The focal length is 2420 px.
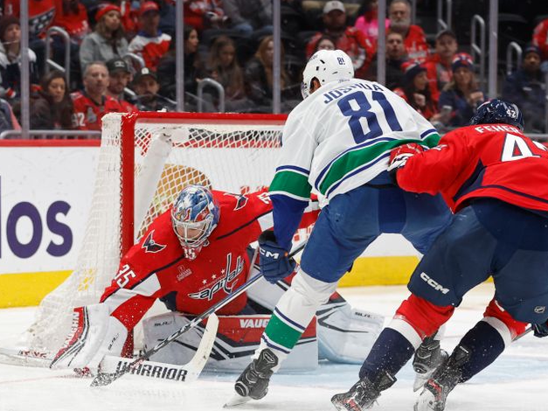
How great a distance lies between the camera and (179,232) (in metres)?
8.93

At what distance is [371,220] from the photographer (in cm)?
752

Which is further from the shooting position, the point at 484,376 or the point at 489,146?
the point at 484,376

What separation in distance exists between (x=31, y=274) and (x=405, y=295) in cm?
257

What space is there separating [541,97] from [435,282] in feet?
33.4

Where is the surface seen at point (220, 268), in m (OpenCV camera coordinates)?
(-0.20, 0.24, 9.22)

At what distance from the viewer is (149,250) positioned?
9.01m

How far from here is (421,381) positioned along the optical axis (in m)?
8.41

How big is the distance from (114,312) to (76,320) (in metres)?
0.39

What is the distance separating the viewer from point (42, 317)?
1001 cm

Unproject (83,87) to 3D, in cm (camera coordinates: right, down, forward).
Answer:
(-110, -68, 1397)

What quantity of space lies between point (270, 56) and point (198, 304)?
6026 millimetres

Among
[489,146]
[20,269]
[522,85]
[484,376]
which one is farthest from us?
[522,85]

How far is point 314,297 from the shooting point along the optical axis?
7621 mm

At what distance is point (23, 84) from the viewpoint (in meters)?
13.3

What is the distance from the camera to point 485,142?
711cm

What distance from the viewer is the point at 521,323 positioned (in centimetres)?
743

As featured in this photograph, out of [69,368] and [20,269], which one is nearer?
[69,368]

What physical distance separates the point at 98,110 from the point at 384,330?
7107 millimetres

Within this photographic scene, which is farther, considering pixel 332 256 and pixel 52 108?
pixel 52 108

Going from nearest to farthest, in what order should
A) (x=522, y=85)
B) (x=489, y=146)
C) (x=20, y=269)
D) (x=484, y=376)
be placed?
(x=489, y=146)
(x=484, y=376)
(x=20, y=269)
(x=522, y=85)

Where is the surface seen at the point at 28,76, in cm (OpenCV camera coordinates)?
(-136, -71, 1337)

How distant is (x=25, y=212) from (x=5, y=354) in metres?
3.36
